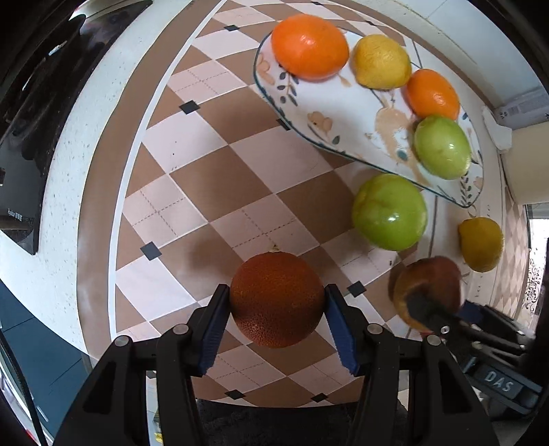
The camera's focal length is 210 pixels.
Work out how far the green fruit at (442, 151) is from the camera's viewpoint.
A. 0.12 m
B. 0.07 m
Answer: A
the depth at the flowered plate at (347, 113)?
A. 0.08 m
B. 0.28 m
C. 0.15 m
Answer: C
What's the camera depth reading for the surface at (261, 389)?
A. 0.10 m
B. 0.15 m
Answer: B
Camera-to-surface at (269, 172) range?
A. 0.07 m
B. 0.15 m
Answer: B
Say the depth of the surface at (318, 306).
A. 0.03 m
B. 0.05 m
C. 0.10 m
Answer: C
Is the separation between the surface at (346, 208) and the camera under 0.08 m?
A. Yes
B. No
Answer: B
